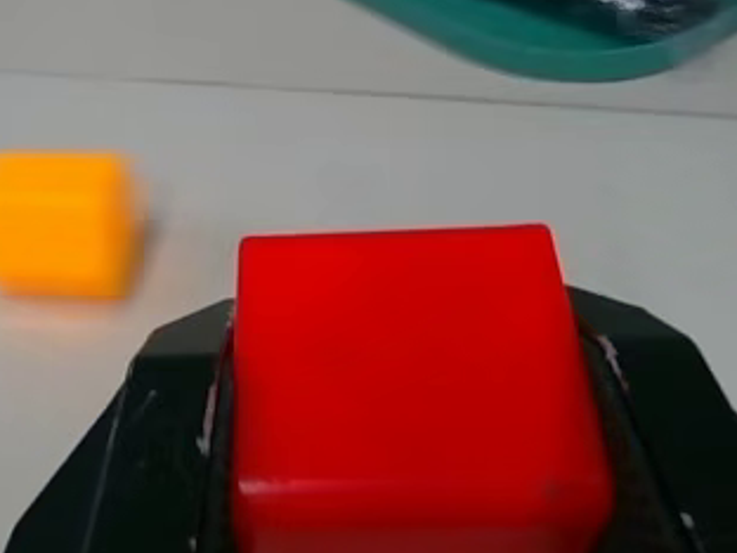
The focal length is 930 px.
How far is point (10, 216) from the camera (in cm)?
20.0
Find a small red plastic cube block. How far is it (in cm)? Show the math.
Position in the image: (424, 476)
Opposite edges: (235, 428), (598, 428)
Span in pixels = 598 − 235 = 363 px
Actual span ≈ 2.8 cm
Distance from the camera = focal length × actual span ÷ span in pixels = 930 × 2.8 ÷ 363 = 7.2 cm
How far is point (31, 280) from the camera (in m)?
0.206
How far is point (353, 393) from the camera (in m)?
0.074
